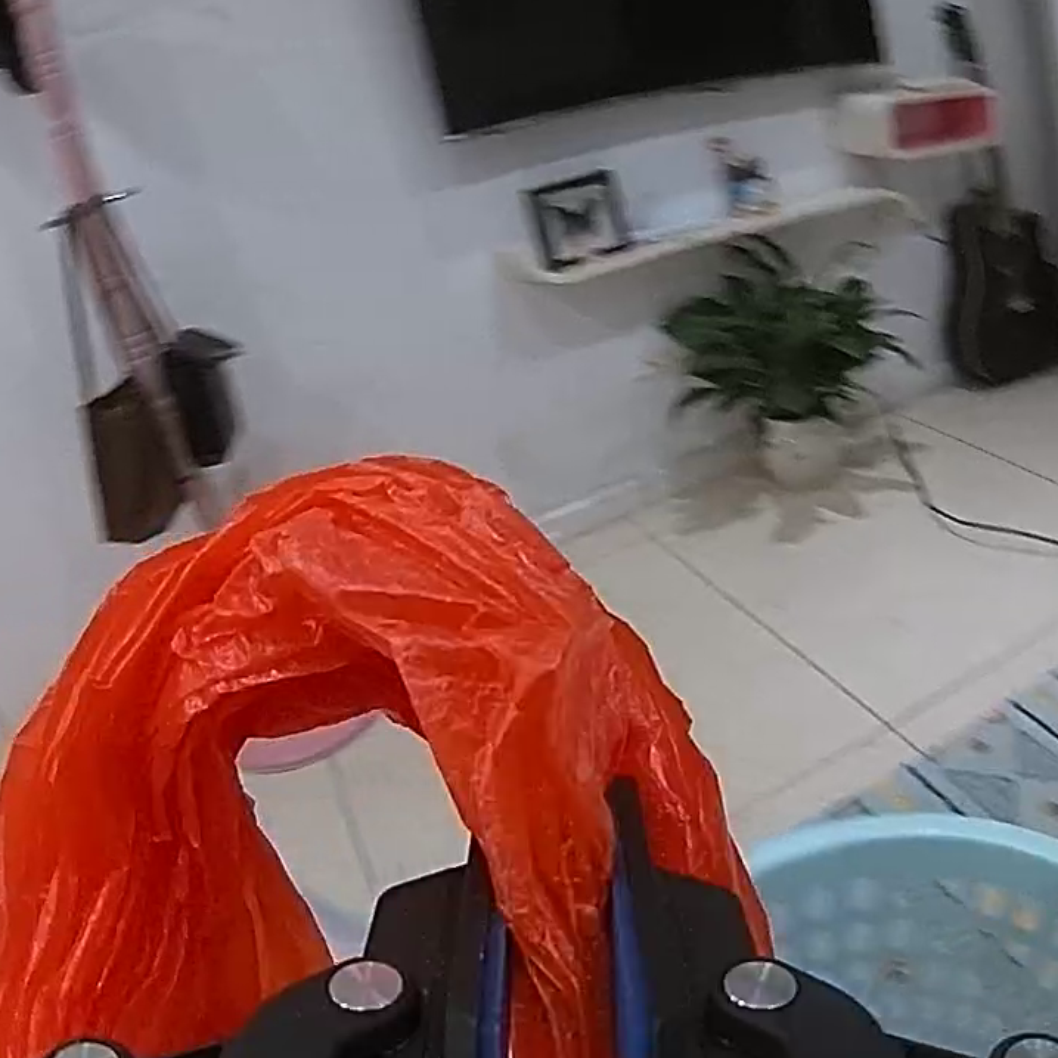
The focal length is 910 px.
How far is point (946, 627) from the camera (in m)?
1.509
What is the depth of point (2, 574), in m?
1.628
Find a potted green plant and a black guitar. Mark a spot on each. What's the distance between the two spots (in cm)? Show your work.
Potted green plant: at (779, 350), depth ≈ 180.3 cm
Black guitar: at (1008, 323), depth ≈ 219.9 cm
Difference in the image plane ≈ 80.4 cm
Depth difference = 219.9 - 180.3 = 39.6 cm
Distance = √(difference in the image plane² + depth difference²) = √(80.4² + 39.6²) = 89.6 cm
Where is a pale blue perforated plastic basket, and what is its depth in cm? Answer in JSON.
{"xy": [968, 936], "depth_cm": 38.2}
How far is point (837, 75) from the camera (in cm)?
185.2
